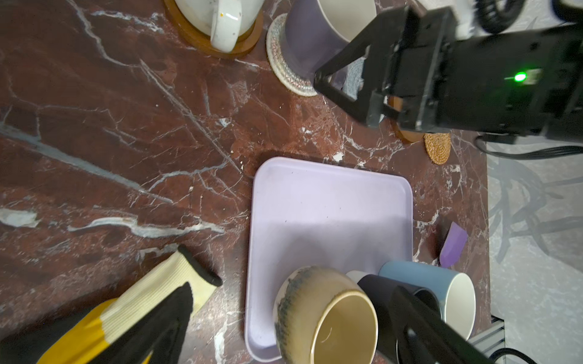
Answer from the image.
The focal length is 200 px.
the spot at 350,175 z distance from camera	12.7 inches
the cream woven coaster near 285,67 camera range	10.7 inches
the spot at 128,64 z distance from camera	7.7 inches
